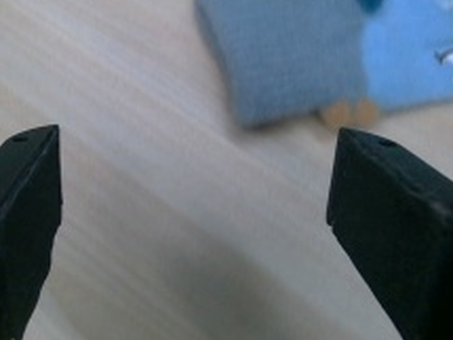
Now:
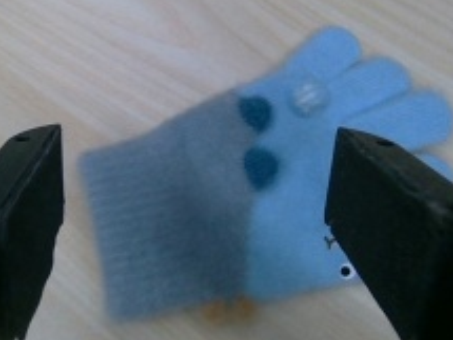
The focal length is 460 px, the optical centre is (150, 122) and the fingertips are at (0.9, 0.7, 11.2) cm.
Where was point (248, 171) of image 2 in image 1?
out of view
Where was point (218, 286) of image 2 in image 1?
[341, 85]
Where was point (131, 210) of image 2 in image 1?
[253, 27]
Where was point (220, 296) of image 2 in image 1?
[344, 96]
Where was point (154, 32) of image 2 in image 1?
out of view
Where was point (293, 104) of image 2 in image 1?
out of view
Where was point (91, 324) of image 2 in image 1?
[213, 136]
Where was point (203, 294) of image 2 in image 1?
[329, 92]
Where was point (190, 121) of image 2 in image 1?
out of view
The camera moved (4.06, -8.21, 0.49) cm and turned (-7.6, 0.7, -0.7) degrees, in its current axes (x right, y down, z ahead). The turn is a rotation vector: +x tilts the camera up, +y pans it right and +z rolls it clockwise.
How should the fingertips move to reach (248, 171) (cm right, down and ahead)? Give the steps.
In image 1: out of view, so can't triangulate
Depth by eye: about 15.4 cm
Right of the camera = (x - centre x) * depth / focal length = (248 - 150) * 15.4 / 460 = 3.3 cm
Down from the camera = (y - centre y) * depth / focal length = (171 - 122) * 15.4 / 460 = 1.6 cm
From the fingertips = (right, down, depth) - fingertips = (3.3, 1.6, 15.4) - (0.9, 0.7, 11.2) = (2.4, 0.9, 4.2) cm
Between the fingers? no
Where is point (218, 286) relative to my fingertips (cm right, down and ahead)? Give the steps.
In image 1: (341, 85)
Lens distortion: small
With the camera's turn undone = (341, 85) rotated by (7.6, -0.7, 0.7) degrees = (339, 25)
Disparity in y = 25 - 286 = -261 px
Pixels from centre = 25 - 122 = -97 px
Depth = (focal length * move down - pixels from centre * move ahead) / disparity = (460 * (-8.21) - (-97) * 0.49) / (-261) = (-3776.6 - (-47.53)) / (-261) = -3729.07 / (-261) = 14.3 cm
Right of the camera = (x - centre x) * depth / focal length = (218 - 150) * 14.3 / 460 = 2.1 cm
Down from the camera = (y - centre y) * depth / focal length = (286 - 122) * 14.3 / 460 = 5.1 cm
From the fingertips = (right, down, depth) - fingertips = (2.1, 5.1, 14.3) - (0.9, 0.7, 11.2) = (1.2, 4.4, 3.1) cm
Between the fingers? no
